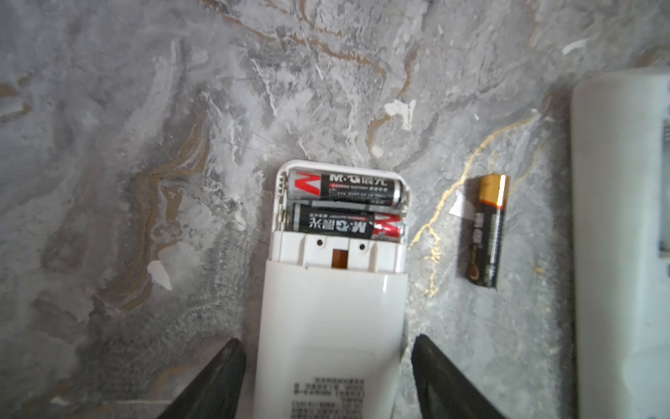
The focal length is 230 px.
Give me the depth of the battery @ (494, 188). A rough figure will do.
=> about 0.10 m
